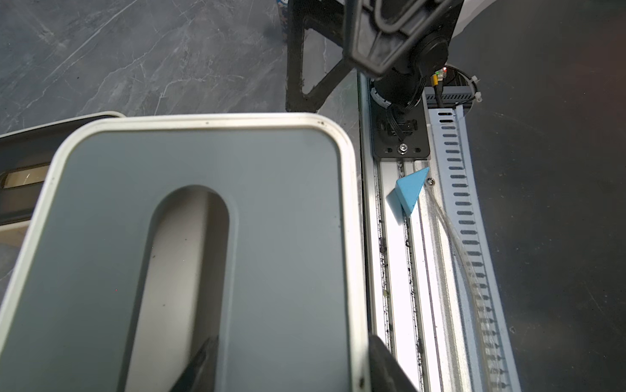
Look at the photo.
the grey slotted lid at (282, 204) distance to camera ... 0.106 metres.
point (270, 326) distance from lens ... 0.091 metres.
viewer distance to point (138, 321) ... 0.094 metres.
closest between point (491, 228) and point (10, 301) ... Point (10, 301).
